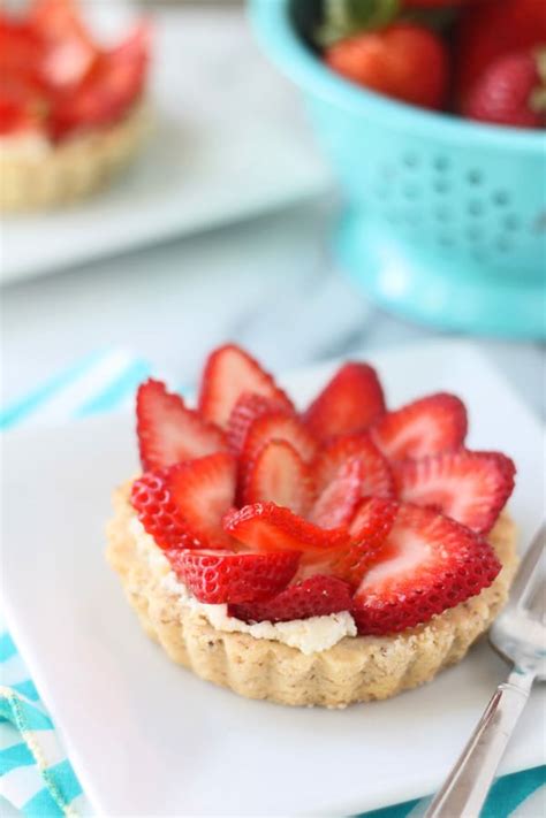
### Looking at this picture, how long is the red strawberry seen at (422, 572)? A rough figure will do. Write numbers in words.
four centimetres

### Looking at this picture, how long is the whole strawberry seen at (395, 63)? A rough figure will do. Write numbers in words.
five centimetres

### gripper aperture needed for the strawberry tart seen at (311, 535)? A rough figure will do. Write numbers in words.
eleven centimetres

### width of the red strawberry seen at (422, 572)? A rough figure will do. Write numbers in words.
three centimetres

### In this picture, how far from the camera is the strawberry tart seen at (311, 535)? A rough figure will do. Write numbers in words.
fifty-four centimetres

### I need the actual distance from the tart crust seen at (290, 665) to the red strawberry seen at (422, 572), not the on-screen one. A rough figure will do. Write numbers in words.
four centimetres

### The strawberry tart seen at (311, 535) to the whole strawberry seen at (395, 63), how far? A rough figure will do. Write numbers in words.
twenty-six centimetres

### Depth to the tart crust seen at (290, 665), please. A rough figure will do. Write numbers in words.
fifty-four centimetres

